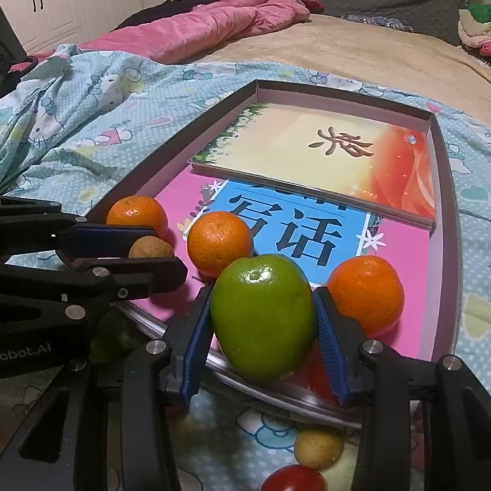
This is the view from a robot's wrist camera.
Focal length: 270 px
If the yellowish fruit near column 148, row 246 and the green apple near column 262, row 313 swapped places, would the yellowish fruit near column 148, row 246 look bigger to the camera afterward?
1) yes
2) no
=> 1) yes
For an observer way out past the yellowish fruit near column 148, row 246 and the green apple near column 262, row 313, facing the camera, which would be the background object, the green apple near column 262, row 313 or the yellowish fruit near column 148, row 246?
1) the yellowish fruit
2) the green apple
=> 2) the green apple
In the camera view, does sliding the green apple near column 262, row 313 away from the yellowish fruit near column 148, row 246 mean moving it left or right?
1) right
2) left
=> 1) right
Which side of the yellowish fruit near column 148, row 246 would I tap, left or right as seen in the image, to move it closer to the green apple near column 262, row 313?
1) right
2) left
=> 2) left
